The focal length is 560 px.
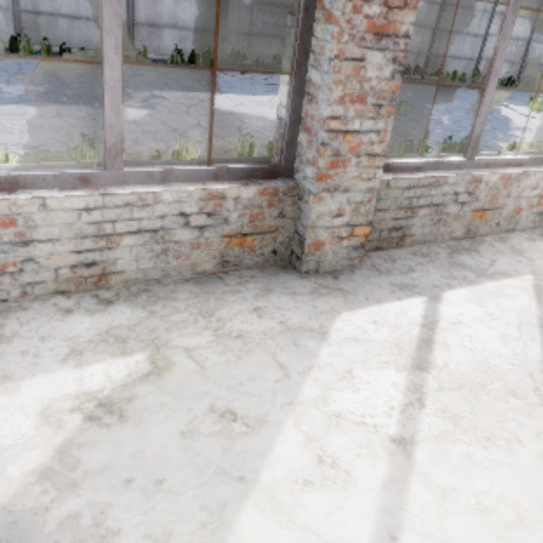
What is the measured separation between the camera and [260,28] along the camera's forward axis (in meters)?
18.6

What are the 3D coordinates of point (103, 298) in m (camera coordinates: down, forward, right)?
(0.18, 3.87, -1.08)

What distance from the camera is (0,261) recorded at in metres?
3.57

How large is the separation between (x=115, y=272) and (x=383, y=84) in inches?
89.2

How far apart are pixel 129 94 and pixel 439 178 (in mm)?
10234

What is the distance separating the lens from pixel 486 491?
106 inches

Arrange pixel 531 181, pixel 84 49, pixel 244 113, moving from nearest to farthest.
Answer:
pixel 531 181 → pixel 244 113 → pixel 84 49

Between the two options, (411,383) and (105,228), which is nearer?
(411,383)

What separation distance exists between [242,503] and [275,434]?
0.46 meters

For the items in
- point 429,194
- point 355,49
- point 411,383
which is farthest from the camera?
point 429,194

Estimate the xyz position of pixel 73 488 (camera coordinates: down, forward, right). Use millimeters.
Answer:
(947, 2569, -843)

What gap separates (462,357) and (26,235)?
2865mm

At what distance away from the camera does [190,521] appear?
246 cm

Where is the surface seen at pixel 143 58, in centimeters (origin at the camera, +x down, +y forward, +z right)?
(-621, 1681, -361)

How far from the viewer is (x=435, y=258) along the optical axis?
195 inches

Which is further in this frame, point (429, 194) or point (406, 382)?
point (429, 194)

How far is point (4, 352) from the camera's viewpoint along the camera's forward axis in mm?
3313

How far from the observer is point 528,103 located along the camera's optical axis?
1952 centimetres

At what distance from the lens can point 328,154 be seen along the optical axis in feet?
13.0

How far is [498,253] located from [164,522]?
13.3 ft

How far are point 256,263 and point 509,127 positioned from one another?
47.4 feet

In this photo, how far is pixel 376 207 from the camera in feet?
15.4

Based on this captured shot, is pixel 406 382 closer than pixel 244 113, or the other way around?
pixel 406 382
